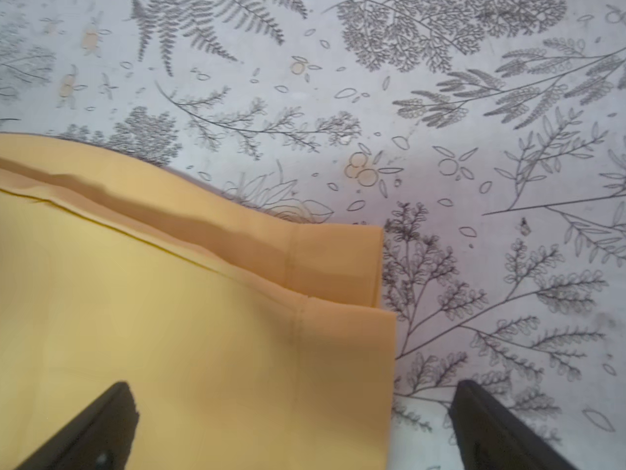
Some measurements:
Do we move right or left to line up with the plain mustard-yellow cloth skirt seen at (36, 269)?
For the plain mustard-yellow cloth skirt seen at (36, 269), it's left.
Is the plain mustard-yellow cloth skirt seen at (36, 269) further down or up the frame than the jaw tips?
The plain mustard-yellow cloth skirt seen at (36, 269) is further up in the frame.
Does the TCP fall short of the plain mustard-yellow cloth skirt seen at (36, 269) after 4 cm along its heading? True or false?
true
